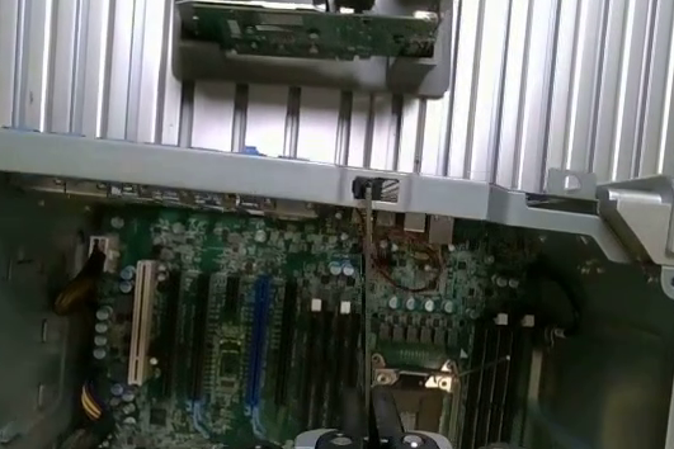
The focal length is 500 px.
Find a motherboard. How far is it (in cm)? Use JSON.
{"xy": [227, 339], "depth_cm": 36.0}
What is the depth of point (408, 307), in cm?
36.2
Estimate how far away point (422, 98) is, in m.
0.384
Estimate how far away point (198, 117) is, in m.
0.372
